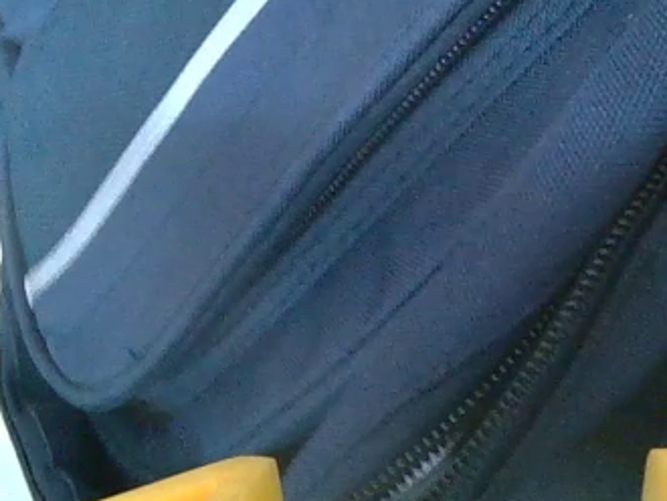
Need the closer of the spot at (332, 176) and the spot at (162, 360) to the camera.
the spot at (332, 176)
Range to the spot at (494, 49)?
141 millimeters
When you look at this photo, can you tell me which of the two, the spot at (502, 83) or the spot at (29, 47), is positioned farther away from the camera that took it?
the spot at (29, 47)
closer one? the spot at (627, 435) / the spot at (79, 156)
the spot at (627, 435)
